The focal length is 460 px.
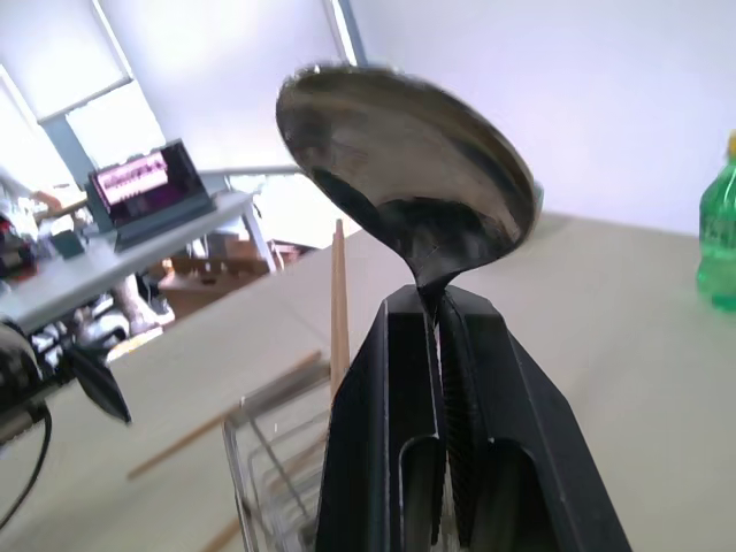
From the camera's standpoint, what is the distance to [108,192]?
1.56 m

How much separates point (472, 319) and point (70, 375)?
300 mm

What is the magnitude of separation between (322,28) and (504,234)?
1.11 metres

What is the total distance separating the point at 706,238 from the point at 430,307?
0.43 meters

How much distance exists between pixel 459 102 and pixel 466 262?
29mm

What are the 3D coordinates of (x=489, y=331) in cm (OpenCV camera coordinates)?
(2.1, 0.9, 7.5)

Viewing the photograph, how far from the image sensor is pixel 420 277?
93 mm

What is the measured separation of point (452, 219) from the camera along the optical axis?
8.8 cm

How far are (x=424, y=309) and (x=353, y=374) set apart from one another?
2.0 cm

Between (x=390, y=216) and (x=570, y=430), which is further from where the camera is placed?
(x=390, y=216)

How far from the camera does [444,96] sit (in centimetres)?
7.2

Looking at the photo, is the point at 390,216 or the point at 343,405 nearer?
the point at 343,405

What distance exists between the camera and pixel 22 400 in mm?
271

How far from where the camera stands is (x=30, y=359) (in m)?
0.27

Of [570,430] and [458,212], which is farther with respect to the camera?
[458,212]

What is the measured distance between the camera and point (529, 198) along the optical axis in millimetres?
74

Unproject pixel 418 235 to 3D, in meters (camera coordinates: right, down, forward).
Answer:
(0.012, -0.008, 0.095)

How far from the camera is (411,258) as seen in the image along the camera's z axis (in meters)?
0.10

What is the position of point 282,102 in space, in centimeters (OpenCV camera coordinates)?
(-1.6, -3.4, 9.0)

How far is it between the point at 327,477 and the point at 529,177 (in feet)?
0.18

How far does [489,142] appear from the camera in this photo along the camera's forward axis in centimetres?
7.3
